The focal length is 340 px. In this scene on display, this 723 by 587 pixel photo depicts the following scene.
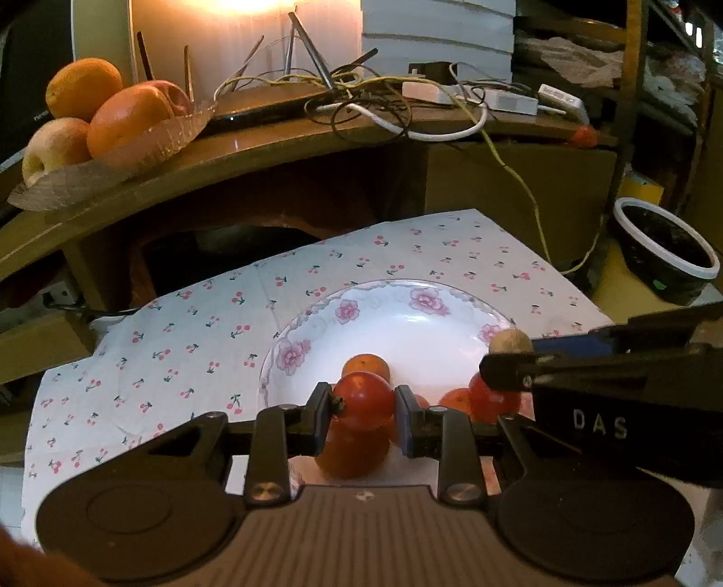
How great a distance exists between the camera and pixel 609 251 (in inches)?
20.43

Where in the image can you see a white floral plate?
[407,316]

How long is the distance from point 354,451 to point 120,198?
268 mm

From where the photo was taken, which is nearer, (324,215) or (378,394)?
(378,394)

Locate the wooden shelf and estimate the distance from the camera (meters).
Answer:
(271, 149), 0.267 meters

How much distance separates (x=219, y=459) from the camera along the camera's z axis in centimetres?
7.7

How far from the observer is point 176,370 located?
0.25 meters

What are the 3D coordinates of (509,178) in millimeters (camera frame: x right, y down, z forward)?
(196, -182, 396)

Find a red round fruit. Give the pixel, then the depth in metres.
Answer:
(364, 400), 0.140 metres

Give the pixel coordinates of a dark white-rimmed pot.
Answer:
(664,253)

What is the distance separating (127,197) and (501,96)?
541 millimetres

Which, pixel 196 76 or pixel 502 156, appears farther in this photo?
pixel 196 76

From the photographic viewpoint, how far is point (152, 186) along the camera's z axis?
9.08 inches

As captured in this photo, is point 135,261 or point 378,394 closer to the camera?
point 378,394

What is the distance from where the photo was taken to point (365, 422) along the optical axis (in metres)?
0.14

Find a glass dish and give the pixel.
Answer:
[149,140]

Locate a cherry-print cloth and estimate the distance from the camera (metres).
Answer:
[190,339], 0.272 metres

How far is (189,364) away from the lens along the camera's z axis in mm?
253

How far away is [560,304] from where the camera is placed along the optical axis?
11.13 inches

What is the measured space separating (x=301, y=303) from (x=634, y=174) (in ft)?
3.54

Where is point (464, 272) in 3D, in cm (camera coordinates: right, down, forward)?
(9.8, -4.0, 31.9)

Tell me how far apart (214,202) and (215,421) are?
347 millimetres

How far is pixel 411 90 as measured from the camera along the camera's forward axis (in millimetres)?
505
